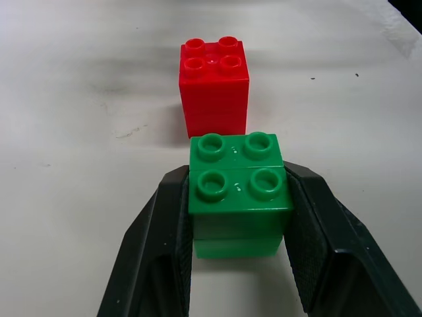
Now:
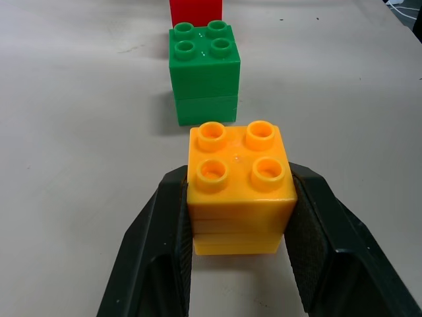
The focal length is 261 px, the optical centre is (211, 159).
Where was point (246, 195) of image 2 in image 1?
moved
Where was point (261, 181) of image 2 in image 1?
moved
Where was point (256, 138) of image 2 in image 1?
moved
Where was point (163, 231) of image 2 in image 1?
on the gripper
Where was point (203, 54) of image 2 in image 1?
moved
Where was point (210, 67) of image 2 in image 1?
moved
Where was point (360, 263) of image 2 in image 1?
on the gripper
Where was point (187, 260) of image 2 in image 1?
on the gripper
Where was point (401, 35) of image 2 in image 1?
out of view
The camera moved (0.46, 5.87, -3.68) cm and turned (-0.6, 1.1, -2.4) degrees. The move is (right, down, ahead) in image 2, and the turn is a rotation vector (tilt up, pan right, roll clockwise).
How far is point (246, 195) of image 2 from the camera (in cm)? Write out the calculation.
In image 1: it moved, so can't triangulate
Depth ≈ 7.3 cm
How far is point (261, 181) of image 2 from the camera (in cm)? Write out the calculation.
In image 1: it moved, so can't triangulate
Depth ≈ 7.2 cm
